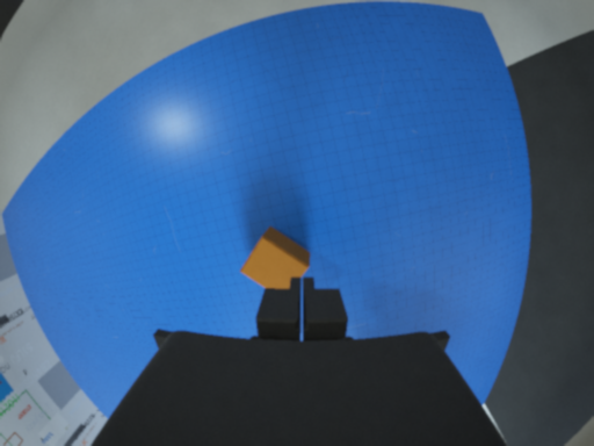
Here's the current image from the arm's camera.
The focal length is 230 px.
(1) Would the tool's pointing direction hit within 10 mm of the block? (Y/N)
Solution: N
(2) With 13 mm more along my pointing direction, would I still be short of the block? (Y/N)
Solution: Y
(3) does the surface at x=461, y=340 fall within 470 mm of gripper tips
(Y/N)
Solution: Y
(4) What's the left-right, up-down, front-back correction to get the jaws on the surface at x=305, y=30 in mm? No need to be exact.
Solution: right by 3 mm, up by 194 mm and forward by 56 mm
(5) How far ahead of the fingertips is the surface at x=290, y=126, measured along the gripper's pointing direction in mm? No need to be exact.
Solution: 57 mm
